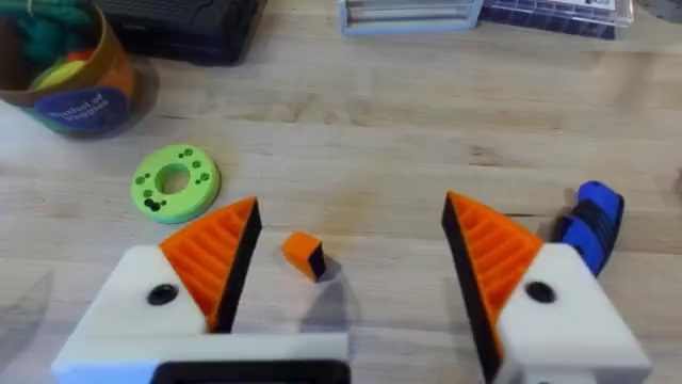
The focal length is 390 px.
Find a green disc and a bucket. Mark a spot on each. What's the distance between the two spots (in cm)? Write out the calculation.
Green disc: at (174, 207), depth ≈ 40.2 cm
Bucket: at (79, 106), depth ≈ 40.7 cm
Difference across the image ≈ 14.7 cm
Depth difference = 40.7 − 40.2 = 0.5 cm
Straight-line distance = √(difference across the image² + depth difference²) = √(14.7² + 0.5²) = 14.7 cm
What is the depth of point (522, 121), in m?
0.47
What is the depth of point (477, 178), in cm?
43.6
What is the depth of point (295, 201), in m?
0.43
